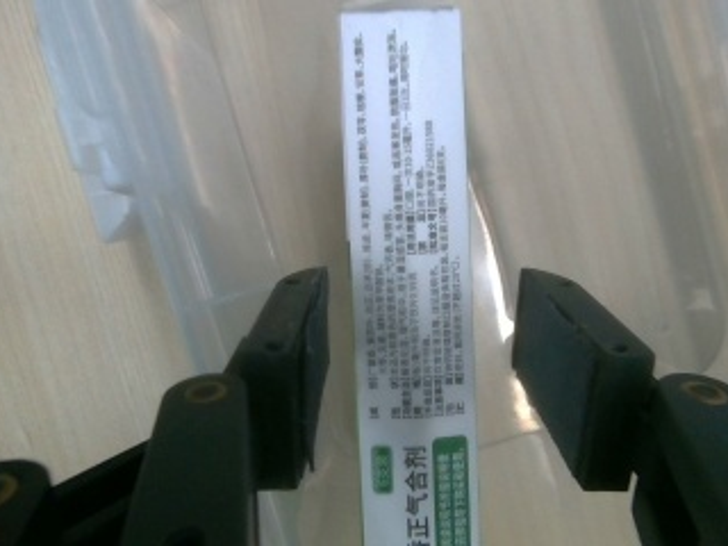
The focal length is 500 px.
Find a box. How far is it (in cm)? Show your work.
Pixel: (403, 171)
Opposite edges: (353, 279), (471, 275)
Size in the image = sqrt((471 - 353)**2 + (279 - 275)**2) = 118 px
Real size ~ 2.7 cm
Depth = focal length * real size / size in the image = 500 * 2.7 / 118 = 11.4 cm
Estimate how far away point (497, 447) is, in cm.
21.7
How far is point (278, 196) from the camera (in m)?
0.206
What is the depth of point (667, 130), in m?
0.208
